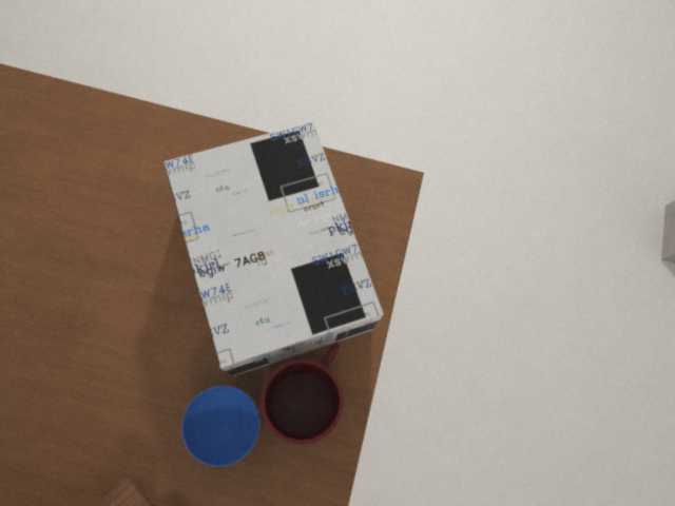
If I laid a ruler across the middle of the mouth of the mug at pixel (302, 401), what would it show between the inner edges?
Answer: about 7.8 cm
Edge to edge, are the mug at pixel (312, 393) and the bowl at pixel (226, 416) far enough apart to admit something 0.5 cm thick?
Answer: yes
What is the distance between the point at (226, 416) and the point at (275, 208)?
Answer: about 25.1 cm
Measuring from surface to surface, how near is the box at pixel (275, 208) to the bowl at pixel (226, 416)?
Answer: about 1.3 cm
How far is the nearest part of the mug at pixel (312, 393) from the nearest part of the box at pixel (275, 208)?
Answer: about 0.6 cm
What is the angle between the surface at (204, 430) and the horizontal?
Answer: about 34°
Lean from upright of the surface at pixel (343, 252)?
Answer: about 90°
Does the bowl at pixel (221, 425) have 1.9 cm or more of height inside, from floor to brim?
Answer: yes
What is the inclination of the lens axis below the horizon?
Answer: about 72°
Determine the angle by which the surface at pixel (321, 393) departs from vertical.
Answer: about 90°
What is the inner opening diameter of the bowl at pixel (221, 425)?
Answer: about 8.3 cm
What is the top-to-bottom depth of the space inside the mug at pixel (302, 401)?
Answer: about 7.9 cm
